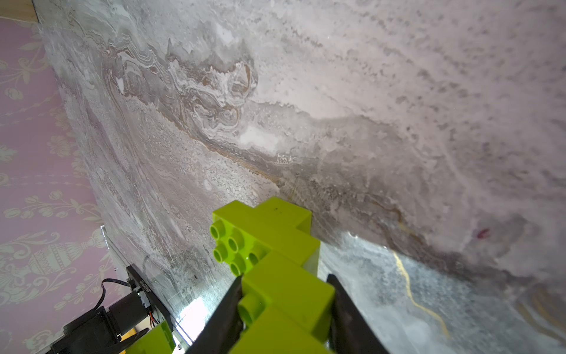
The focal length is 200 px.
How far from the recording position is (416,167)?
0.280ft

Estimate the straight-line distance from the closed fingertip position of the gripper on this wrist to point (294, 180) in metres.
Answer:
0.056

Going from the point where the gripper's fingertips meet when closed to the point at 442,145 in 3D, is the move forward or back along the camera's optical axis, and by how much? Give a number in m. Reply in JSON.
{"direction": "back", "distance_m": 0.017}

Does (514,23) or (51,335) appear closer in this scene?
(514,23)

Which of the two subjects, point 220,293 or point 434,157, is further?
point 220,293

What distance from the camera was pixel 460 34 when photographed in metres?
0.067

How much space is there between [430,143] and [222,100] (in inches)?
5.04

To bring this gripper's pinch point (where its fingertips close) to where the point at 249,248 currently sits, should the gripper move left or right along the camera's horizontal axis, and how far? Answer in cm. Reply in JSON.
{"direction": "left", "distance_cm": 1.9}

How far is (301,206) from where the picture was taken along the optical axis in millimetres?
128

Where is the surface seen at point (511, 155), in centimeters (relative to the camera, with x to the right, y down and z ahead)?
(7.8, -0.6, 6.8)

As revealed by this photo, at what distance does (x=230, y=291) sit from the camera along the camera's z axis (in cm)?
8.3

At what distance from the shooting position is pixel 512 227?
0.238 feet

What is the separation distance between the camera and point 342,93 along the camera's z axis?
0.095 metres

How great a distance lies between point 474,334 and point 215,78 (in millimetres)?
195

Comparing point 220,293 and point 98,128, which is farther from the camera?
point 98,128

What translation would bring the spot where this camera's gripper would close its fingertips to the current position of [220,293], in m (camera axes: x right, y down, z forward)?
(-0.074, 0.082, 0.139)

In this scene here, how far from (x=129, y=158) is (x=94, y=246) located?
534mm

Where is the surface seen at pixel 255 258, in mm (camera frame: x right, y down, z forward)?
(-15, 42, 104)

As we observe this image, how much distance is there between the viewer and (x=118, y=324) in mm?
402

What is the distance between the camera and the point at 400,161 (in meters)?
0.088

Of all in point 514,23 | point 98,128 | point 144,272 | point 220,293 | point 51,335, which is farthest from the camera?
point 51,335

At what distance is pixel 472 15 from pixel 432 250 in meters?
0.085

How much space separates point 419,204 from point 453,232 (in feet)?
0.052

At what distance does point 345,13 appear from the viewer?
8.5 centimetres

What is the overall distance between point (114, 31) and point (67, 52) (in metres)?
0.225

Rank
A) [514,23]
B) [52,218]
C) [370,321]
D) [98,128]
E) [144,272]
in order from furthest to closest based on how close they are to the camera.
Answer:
[52,218], [144,272], [98,128], [370,321], [514,23]

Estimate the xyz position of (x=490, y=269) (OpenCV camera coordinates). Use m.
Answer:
(0.084, 0.036, 0.080)
